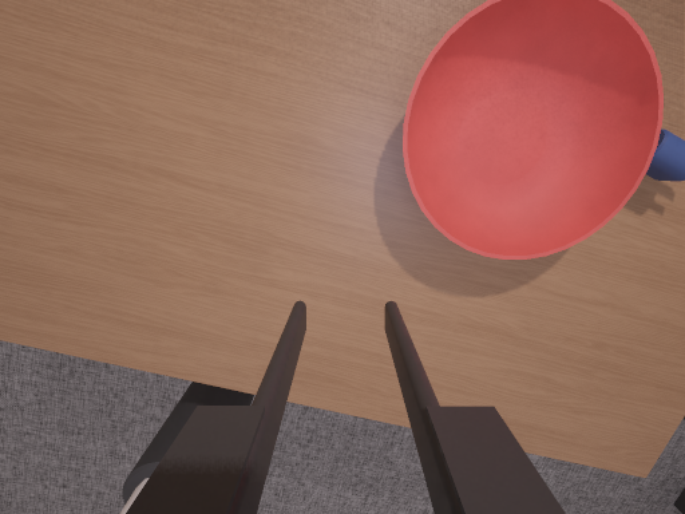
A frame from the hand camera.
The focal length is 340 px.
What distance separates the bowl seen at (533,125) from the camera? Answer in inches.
It's about 10.3 in away.
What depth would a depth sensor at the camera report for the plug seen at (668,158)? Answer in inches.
I'd estimate 9.4 in.
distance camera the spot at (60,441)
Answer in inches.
That's 44.1 in.
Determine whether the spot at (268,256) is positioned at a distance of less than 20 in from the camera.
Yes.
